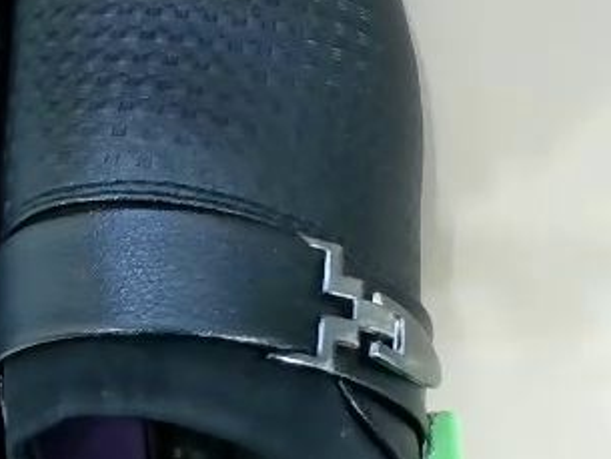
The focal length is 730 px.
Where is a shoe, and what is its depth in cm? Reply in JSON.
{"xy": [211, 179], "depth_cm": 11.9}
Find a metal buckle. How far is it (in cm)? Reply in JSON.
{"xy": [399, 343], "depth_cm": 11.9}
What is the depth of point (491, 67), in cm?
18.3
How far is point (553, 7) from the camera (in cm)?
17.8
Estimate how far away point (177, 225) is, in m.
0.11
